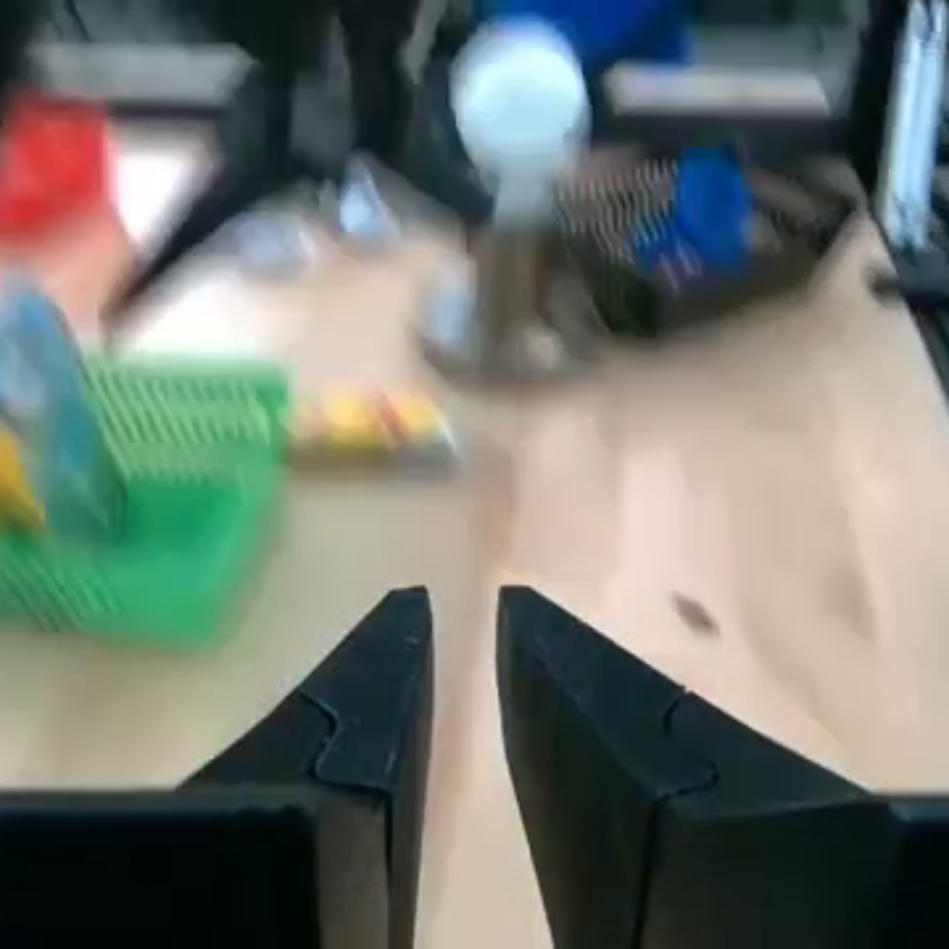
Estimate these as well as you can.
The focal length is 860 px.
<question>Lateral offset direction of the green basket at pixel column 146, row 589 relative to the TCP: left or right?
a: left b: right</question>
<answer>a</answer>
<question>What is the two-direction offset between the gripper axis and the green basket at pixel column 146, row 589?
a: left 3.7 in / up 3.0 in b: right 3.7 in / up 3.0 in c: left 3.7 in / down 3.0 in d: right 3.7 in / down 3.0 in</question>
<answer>c</answer>
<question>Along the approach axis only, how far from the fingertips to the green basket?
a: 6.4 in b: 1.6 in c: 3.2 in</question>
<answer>a</answer>
